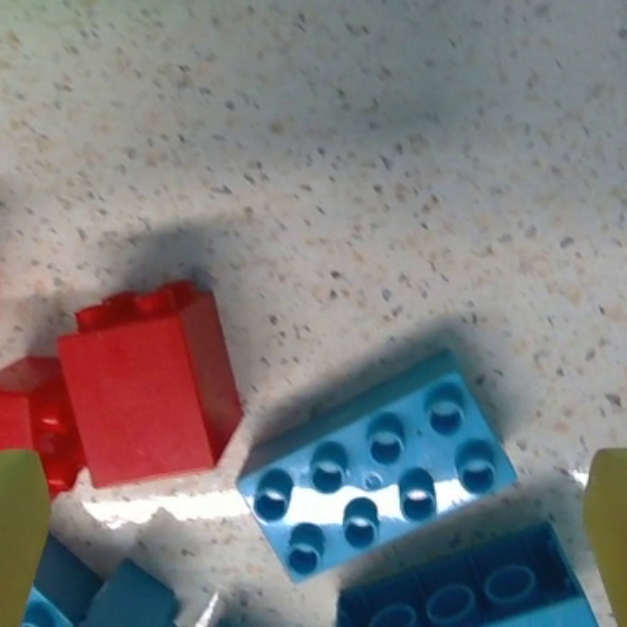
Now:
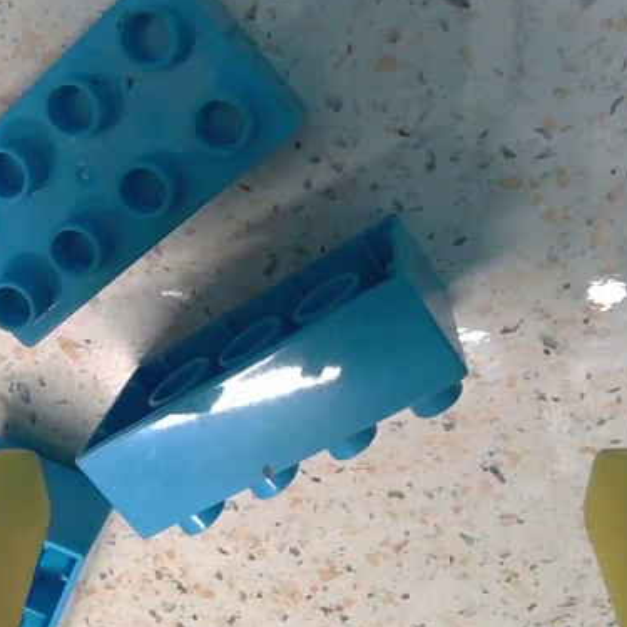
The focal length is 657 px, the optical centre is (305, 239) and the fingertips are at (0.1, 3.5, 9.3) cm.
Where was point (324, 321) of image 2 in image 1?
[527, 618]
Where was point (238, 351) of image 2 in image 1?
[445, 612]
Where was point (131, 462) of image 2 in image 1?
out of view
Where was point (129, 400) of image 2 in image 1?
out of view
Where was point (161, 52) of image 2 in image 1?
[443, 420]
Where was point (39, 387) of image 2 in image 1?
[257, 596]
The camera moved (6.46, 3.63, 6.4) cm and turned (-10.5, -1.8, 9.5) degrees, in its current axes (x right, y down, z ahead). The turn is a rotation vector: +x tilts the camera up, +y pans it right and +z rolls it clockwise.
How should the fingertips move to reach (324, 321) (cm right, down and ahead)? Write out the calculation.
Same point in image 1: (527, 618)
Lens distortion: small
With the camera's turn undone = (527, 618) rotated by (10.5, 1.8, -9.5) degrees = (578, 436)
Shift in x = 578 − 324 = 254 px
Pixels from centre = 578 − 305 = 273 px
Depth = (focal length × move right − pixels from centre × move ahead) ÷ shift = (657 × 6.46 − 273 × 6.4) ÷ 254 = (4244.22 − 1747.2) ÷ 254 = 2497.02 ÷ 254 = 9.8 cm
Right of the camera = (x − centre x) × depth ÷ focal length = (324 − 305) × 9.8 ÷ 657 = 0.3 cm
Down from the camera = (y − centre y) × depth ÷ focal length = (321 − 239) × 9.8 ÷ 657 = 1.2 cm
From the fingertips = (right, down, depth) − fingertips = (0.3, 1.2, 9.8) − (0.1, 3.5, 9.3) = (0.2, -2.3, 0.5) cm
If I closed now, would that point be between the fingertips? maybe
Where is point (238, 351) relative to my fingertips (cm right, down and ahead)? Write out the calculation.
Same point in image 1: (445, 612)
Lens distortion: small
With the camera's turn undone = (445, 612) rotated by (10.5, 1.8, -9.5) degrees = (501, 442)
Shift in x = 501 − 238 = 263 px
Pixels from centre = 501 − 305 = 196 px
Depth = (focal length × move right − pixels from centre × move ahead) ÷ shift = (657 × 6.46 − 196 × 6.4) ÷ 263 = (4244.22 − 1254.4) ÷ 263 = 2989.82 ÷ 263 = 11.4 cm
Right of the camera = (x − centre x) × depth ÷ focal length = (238 − 305) × 11.4 ÷ 657 = -1.2 cm
Down from the camera = (y − centre y) × depth ÷ focal length = (351 − 239) × 11.4 ÷ 657 = 1.9 cm
From the fingertips = (right, down, depth) − fingertips = (-1.2, 1.9, 11.4) − (0.1, 3.5, 9.3) = (-1.3, -1.6, 2.1) cm
If I closed now, would that point be between the fingertips? no
